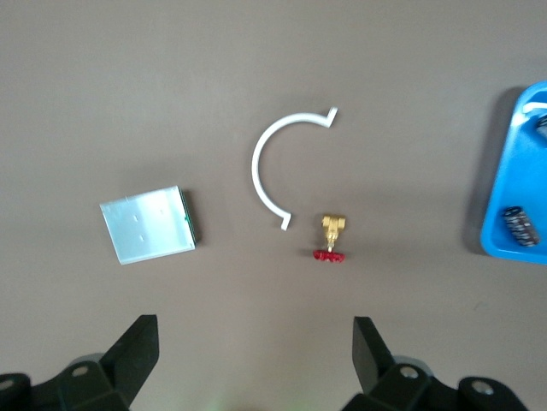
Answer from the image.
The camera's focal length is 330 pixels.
Prompt: Would a person facing the camera need to reach to their right to get the dark electrolytic capacitor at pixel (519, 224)?
Response: no

Prompt: Nudging the dark electrolytic capacitor so it sits further from the image's vertical centre line means moving it which way, right or left?
Response: right

Prompt: In a top-to-bottom list of what's in the photo, would the dark electrolytic capacitor be placed ahead of the white curved plastic clip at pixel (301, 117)?
Response: no

